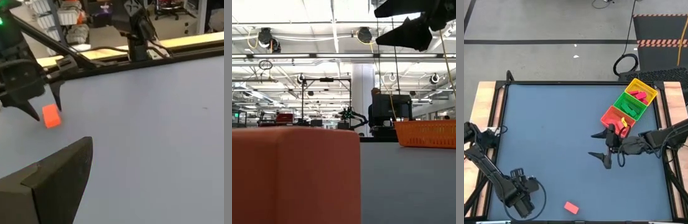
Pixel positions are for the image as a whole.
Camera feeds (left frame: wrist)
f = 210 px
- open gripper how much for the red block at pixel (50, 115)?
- I'd put it at 31mm.
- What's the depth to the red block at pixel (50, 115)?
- 421mm.
